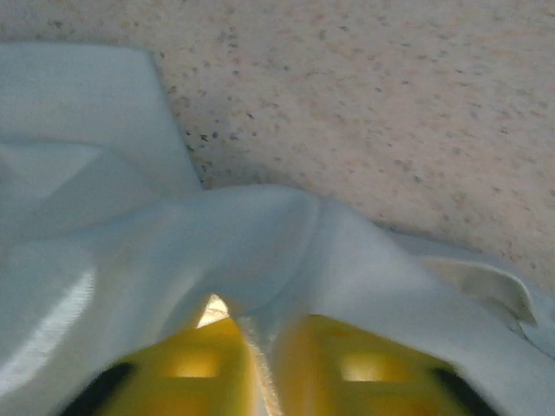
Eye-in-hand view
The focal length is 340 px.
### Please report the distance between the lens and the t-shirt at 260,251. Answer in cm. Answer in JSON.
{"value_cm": 13.7}

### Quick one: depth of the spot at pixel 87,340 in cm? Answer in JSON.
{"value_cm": 12.5}

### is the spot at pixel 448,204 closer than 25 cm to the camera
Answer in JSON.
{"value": true}

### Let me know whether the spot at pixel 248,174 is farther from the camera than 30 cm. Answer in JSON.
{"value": false}

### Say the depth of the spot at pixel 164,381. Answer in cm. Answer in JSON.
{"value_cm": 6.0}

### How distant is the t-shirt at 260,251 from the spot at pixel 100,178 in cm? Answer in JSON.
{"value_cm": 6.8}

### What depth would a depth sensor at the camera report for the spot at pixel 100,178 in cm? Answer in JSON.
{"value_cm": 12.7}

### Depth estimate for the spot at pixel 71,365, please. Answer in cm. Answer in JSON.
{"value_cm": 12.5}

